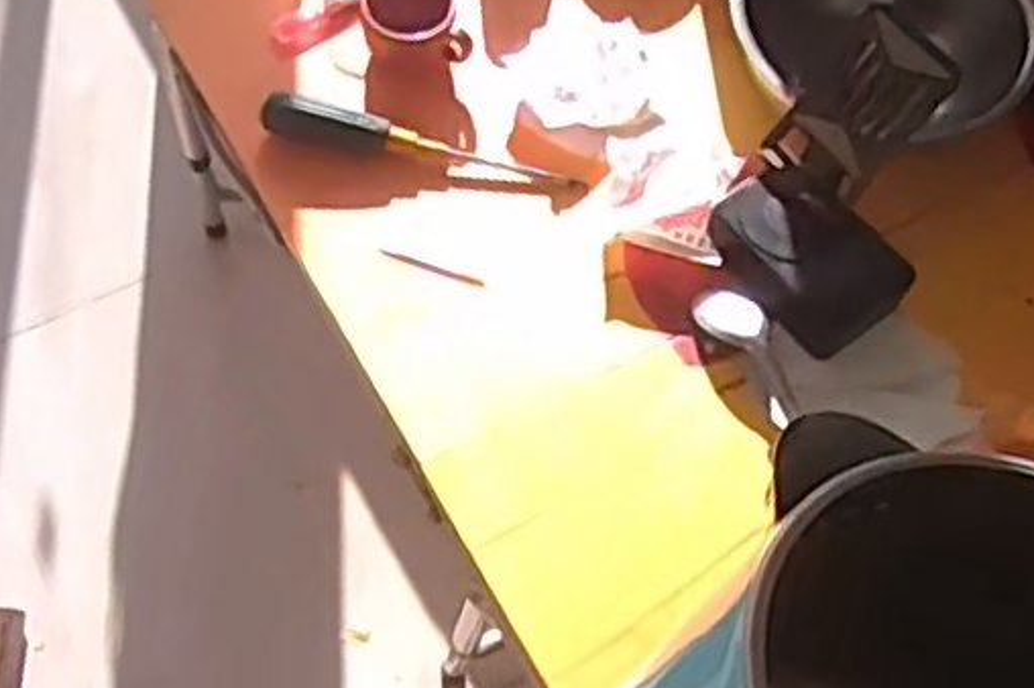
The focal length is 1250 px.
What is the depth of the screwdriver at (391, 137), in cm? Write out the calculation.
Edges: (261, 106), (580, 186)
Actual size parallel to the image plane ≈ 22.4 cm
Size in the image = sqrt((580 - 261)^2 + (186 - 106)^2) = 329 px
Distance from the camera = focal length * actual size / size in the image = 1250 * 22.4 / 329 = 85.1 cm
